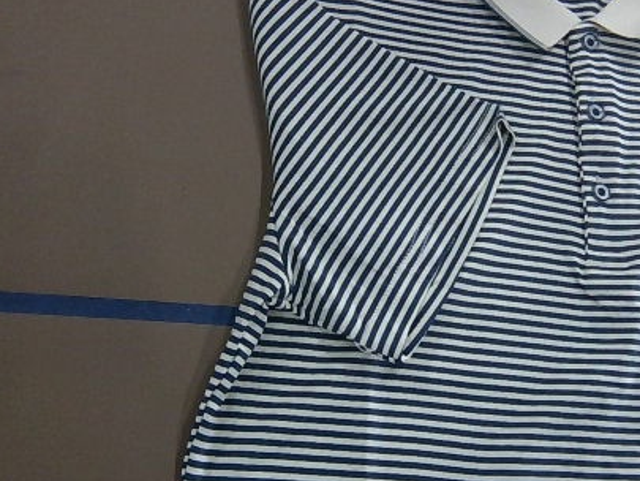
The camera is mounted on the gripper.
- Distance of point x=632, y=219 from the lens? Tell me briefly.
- The photo places point x=632, y=219 at a depth of 41.8 centimeters.
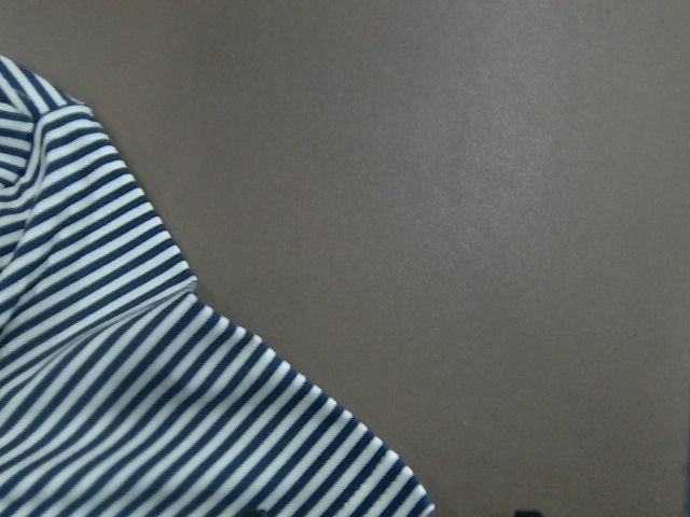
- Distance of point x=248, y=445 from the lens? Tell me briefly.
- The photo places point x=248, y=445 at a depth of 15.7 centimeters.
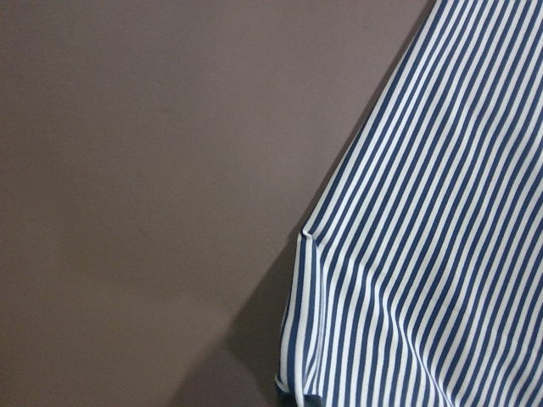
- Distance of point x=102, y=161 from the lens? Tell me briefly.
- The photo places point x=102, y=161 at a depth of 21.0 centimeters.
